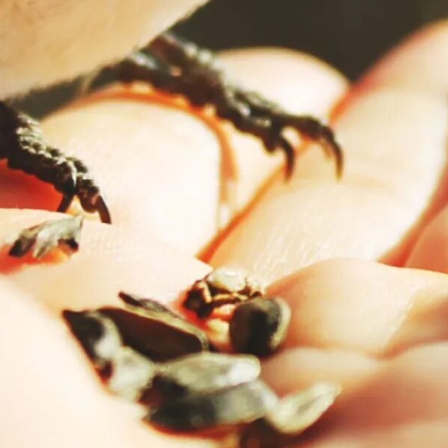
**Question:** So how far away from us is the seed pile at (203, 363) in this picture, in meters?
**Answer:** 0.145 m.

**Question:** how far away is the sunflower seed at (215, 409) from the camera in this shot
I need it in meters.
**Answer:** 0.140 m.

